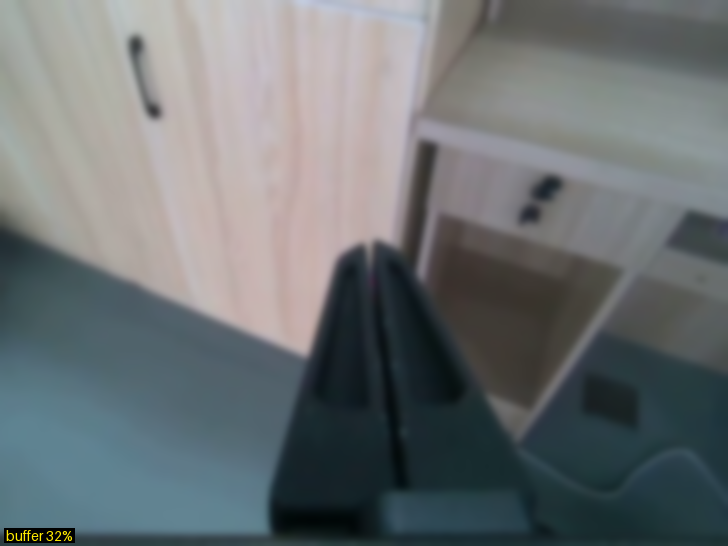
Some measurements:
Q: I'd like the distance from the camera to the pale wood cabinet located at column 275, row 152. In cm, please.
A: 69.9
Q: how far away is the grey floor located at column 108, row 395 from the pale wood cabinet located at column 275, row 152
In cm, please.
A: 64.1
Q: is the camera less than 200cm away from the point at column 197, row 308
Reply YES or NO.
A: YES
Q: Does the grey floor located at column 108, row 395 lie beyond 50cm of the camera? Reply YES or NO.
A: YES
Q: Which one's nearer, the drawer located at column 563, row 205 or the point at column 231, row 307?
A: drawer located at column 563, row 205
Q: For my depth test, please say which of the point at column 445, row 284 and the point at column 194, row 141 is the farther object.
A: point at column 445, row 284
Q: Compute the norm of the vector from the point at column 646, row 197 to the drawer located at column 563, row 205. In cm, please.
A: 8.2
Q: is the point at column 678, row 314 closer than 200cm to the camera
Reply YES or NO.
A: YES
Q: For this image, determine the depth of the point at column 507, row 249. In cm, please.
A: 112.9
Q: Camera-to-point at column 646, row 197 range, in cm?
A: 56.1
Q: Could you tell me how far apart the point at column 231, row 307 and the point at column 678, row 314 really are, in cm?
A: 90.8
